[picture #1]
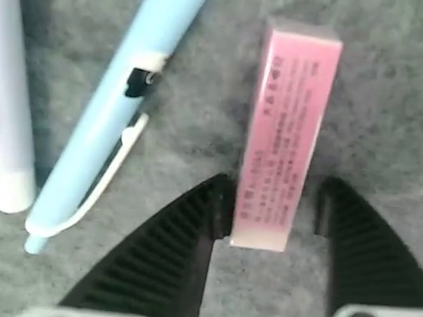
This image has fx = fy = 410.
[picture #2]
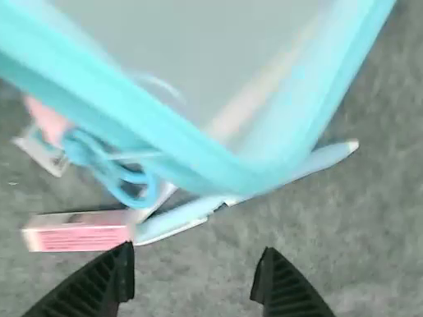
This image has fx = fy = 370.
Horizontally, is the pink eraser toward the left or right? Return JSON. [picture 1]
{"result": "right"}
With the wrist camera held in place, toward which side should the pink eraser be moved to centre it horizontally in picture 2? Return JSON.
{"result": "right"}
